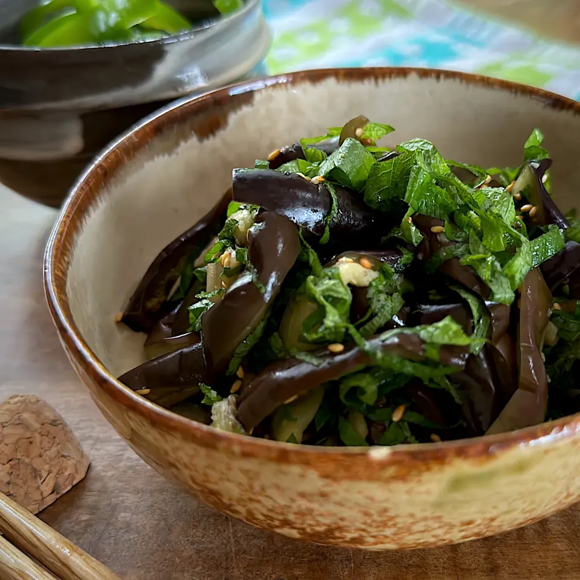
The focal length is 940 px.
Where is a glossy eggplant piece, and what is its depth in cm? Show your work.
Location: (326, 371)
Endpoints: (241, 399), (466, 350)
Size in pixels = √((466 - 241)² + (399 - 350)²) = 230 px
Physical size ≈ 5.8 cm
Depth = focal length × physical size / size in pixels = 940 × 5.8 / 230 = 23.7 cm
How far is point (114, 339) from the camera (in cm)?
30.2
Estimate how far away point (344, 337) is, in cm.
24.3
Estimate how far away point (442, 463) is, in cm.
19.9
